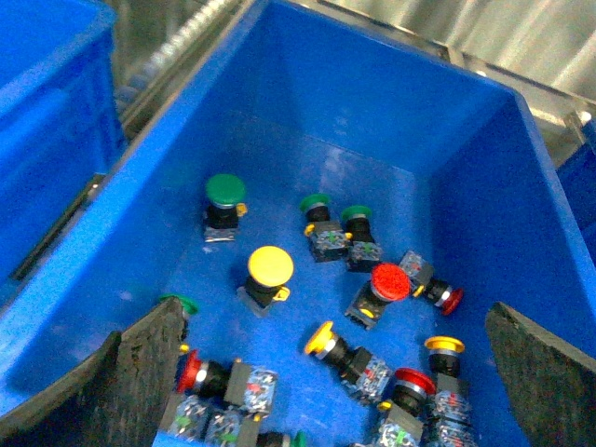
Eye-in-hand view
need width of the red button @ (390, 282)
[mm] Probably around 40 mm.
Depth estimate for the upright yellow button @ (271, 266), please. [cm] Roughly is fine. 32 cm, roughly.
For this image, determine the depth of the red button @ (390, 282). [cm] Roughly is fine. That's 35 cm.
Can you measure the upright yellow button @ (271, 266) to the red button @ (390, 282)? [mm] That's roughly 116 mm.
